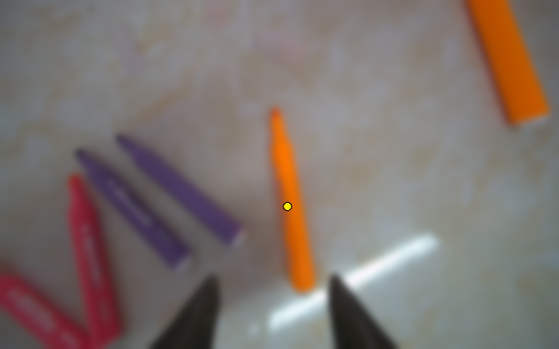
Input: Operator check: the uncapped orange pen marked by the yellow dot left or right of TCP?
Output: Right.
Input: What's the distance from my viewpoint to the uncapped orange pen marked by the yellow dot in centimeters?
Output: 13.5 cm.
